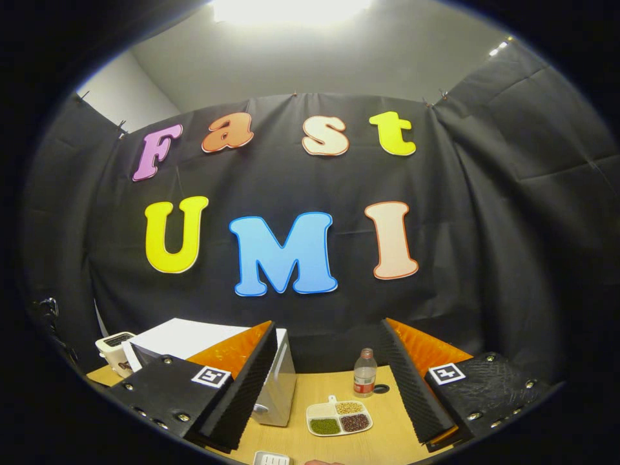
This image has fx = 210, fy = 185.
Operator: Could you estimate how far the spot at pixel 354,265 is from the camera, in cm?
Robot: From the lens, the spot at pixel 354,265 is about 67.9 cm away.
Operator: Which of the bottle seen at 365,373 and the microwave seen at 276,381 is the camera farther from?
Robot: Ranking the bottle seen at 365,373 and the microwave seen at 276,381 by depth, the farther comes out as the bottle.
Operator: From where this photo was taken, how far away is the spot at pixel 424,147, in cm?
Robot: Seen from the camera, the spot at pixel 424,147 lies at a depth of 74.6 cm.
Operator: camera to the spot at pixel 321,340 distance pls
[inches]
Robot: Relative to the camera, the spot at pixel 321,340 sits at a depth of 24.7 in.
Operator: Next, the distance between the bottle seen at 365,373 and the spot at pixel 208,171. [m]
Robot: Taking depth into account, the bottle seen at 365,373 and the spot at pixel 208,171 are 0.917 m apart.
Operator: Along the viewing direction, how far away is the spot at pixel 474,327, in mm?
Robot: The range from the camera to the spot at pixel 474,327 is 540 mm.
